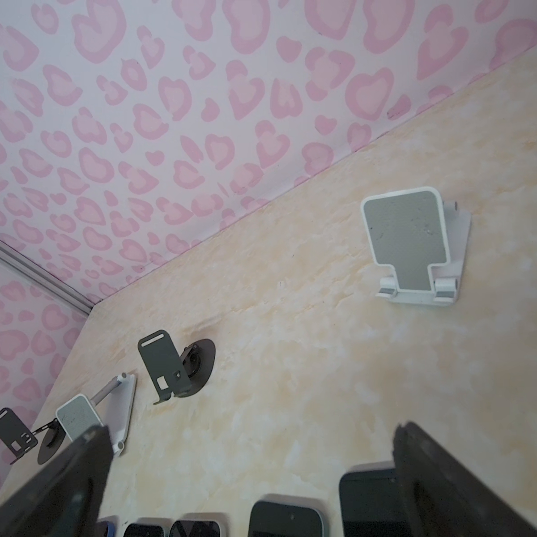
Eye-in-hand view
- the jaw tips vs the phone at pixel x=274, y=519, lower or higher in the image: higher
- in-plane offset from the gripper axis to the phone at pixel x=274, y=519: 2 centimeters right, 20 centimeters down
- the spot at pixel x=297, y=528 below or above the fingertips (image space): below
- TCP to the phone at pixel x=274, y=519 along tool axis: 7 centimeters
